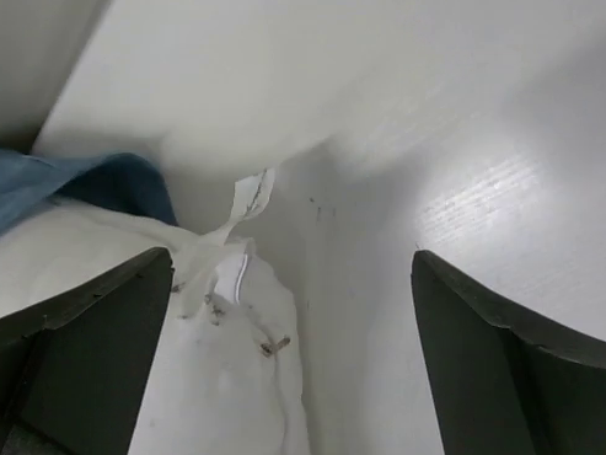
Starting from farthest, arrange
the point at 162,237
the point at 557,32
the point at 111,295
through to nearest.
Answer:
the point at 162,237 → the point at 557,32 → the point at 111,295

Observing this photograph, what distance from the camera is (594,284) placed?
268 millimetres

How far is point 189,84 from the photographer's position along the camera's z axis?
1.393ft

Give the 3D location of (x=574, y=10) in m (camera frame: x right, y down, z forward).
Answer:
(0.142, -0.113, 0.241)

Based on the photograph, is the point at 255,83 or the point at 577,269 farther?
the point at 255,83

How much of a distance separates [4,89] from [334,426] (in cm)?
49.0

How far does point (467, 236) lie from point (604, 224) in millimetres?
76

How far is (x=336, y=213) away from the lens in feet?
1.191

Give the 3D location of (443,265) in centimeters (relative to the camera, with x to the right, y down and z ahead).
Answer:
(3.7, 1.0, 12.8)

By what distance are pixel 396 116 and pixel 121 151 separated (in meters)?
0.323

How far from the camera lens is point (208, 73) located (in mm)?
408

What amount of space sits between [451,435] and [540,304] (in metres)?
0.206

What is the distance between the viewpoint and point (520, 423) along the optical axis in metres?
0.075

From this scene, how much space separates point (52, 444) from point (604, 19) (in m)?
0.285

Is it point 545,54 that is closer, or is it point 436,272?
point 436,272

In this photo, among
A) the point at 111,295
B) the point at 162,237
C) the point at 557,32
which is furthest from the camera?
the point at 162,237

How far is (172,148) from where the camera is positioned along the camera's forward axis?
46.0cm

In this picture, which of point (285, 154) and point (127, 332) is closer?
point (127, 332)

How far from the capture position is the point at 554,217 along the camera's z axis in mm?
272

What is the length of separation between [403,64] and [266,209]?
166 mm

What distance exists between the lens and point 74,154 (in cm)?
57.0

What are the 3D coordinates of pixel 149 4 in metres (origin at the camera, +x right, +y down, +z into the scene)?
(-0.142, -0.205, 0.431)

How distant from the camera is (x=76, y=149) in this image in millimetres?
564
